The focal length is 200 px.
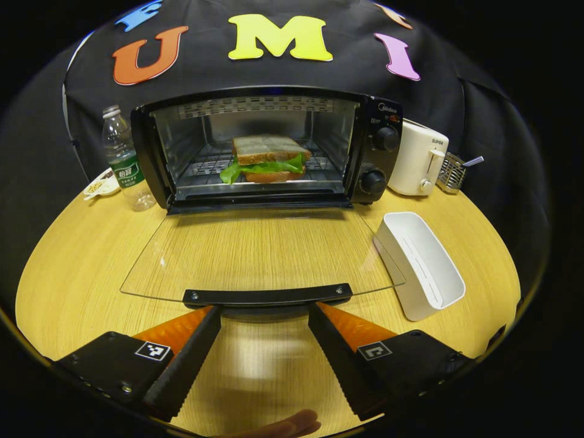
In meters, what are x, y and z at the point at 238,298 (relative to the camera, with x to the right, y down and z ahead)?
(-0.042, 0.074, 0.141)

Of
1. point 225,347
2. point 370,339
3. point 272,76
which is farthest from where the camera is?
point 272,76

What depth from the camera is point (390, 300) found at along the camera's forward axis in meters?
0.18

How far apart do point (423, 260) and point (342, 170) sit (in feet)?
0.58

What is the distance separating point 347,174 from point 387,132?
0.287ft

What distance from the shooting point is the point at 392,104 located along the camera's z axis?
0.565 feet

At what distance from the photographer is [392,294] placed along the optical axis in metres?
0.19

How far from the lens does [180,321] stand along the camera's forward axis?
9.7 cm

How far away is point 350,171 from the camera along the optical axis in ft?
0.80

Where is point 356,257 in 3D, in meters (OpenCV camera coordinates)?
(0.079, 0.052, 0.224)

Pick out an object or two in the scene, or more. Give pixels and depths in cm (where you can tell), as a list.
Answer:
- small dish (100, 186)
- black electric oven (367, 146): 21.2 cm
- sandwich (265, 159): 22.6 cm
- small wire holder (451, 173)
- water bottle (123, 161)
- white rectangular tray (421, 264): 20.6 cm

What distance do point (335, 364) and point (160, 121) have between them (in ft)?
1.03

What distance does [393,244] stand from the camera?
0.20 metres

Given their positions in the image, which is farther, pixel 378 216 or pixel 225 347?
pixel 378 216

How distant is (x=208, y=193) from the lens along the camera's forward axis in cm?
24.9

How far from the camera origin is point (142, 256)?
0.647ft

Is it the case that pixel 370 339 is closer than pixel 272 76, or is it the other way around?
pixel 370 339

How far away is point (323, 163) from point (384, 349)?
0.29 m
